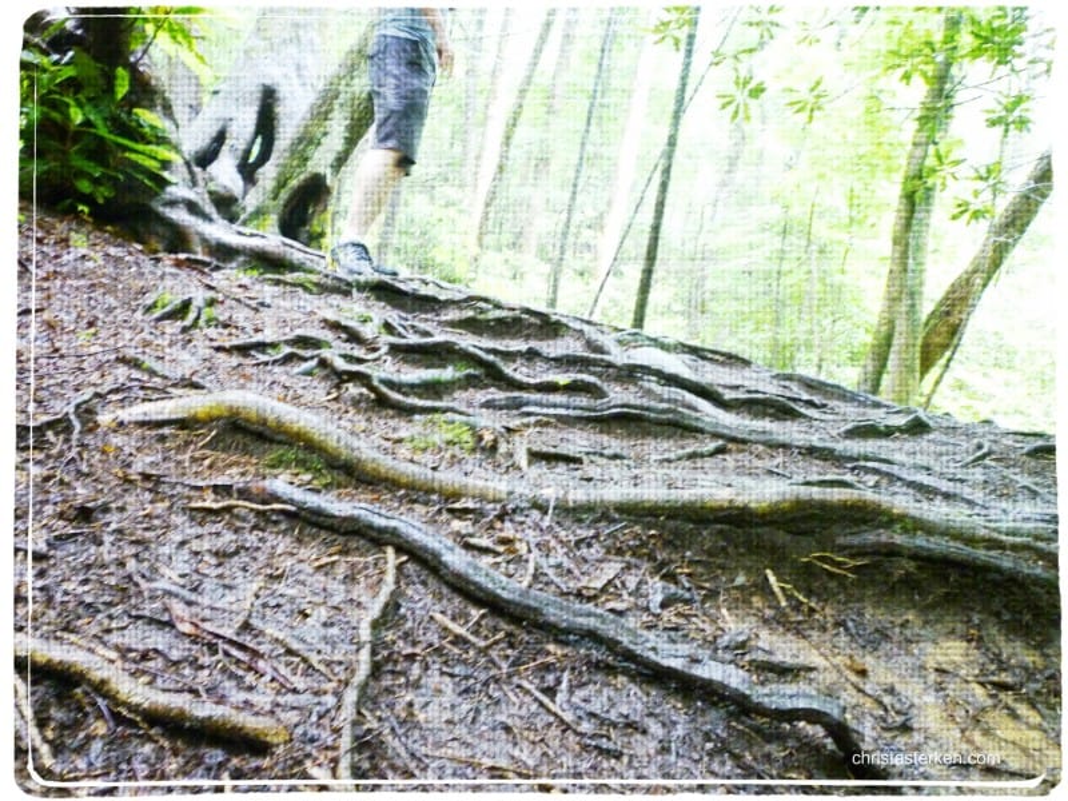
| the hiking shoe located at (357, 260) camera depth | 322 cm |
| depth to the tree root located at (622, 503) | 296 cm |
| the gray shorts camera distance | 319 cm |
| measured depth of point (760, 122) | 311 cm |
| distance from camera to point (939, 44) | 313 cm |
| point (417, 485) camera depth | 298 cm |
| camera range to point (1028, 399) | 309 cm |
